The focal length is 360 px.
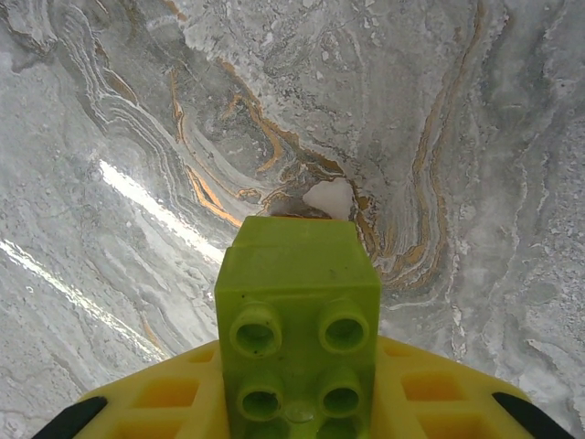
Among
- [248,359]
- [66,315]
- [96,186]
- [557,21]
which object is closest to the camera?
[248,359]

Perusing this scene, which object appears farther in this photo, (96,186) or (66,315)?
(66,315)

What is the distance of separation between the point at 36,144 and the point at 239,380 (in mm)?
140

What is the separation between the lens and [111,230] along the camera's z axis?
6.23 inches

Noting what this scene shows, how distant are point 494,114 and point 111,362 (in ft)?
0.687

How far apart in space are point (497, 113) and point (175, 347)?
174 millimetres

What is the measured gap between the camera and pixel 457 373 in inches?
2.69

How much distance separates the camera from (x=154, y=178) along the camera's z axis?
14.8cm

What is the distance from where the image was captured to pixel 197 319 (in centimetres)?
17.0

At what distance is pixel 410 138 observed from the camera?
134 mm

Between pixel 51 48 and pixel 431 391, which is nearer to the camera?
pixel 431 391

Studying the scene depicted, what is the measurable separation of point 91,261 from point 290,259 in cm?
13.0

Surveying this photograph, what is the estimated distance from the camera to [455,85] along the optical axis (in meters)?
0.126

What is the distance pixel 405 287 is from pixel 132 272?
124mm

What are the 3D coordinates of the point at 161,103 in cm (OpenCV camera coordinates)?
(-5.1, -4.5, 13.8)

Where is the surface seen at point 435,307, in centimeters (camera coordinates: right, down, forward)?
(6.2, 3.9, 15.6)

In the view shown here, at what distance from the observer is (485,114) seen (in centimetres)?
12.8

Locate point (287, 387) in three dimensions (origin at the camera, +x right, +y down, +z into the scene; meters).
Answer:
(-0.001, 0.033, 0.071)

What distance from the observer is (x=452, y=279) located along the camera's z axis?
0.151 metres

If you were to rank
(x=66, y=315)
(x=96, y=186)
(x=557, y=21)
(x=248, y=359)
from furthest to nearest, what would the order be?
(x=66, y=315), (x=96, y=186), (x=557, y=21), (x=248, y=359)

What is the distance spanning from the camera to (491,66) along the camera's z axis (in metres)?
0.123

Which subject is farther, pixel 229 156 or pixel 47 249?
pixel 47 249
